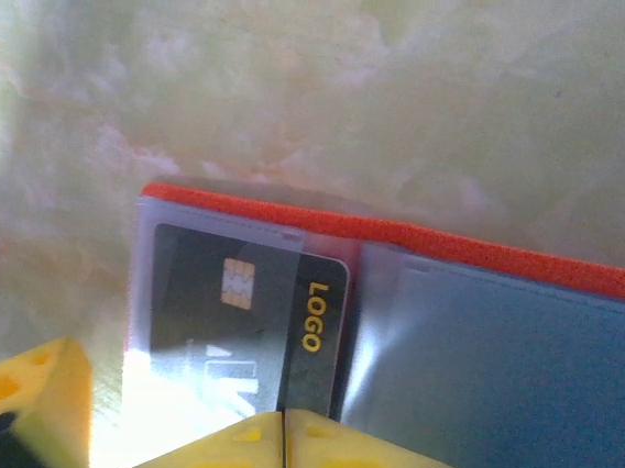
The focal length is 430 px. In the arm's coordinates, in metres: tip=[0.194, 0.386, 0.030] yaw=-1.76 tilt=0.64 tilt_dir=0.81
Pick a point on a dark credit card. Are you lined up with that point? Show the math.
Dark credit card: at (234, 304)
Going straight down, the gripper lands at: (308, 412)
Error right in the picture ~ -0.020 m
Error up in the picture ~ 0.025 m
Picture right, in the arm's axes = (cos(yaw), sin(yaw)) = (cos(-1.76), sin(-1.76)) = (-0.188, -0.982)
Picture up, in the arm's axes = (-sin(yaw), cos(yaw)) = (0.982, -0.188)
Move = error right * picture right + error up * picture up = -0.020 * (-0.188, -0.982) + 0.025 * (0.982, -0.188) = (0.028, 0.015) m
Target = tip + move = (0.194, 0.386) + (0.028, 0.015) = (0.222, 0.401) m
Length of the move = sqrt(0.028**2 + 0.015**2) = 0.032 m
Lined up (within 0.02 m)? 0.032 >= 0.02, so no
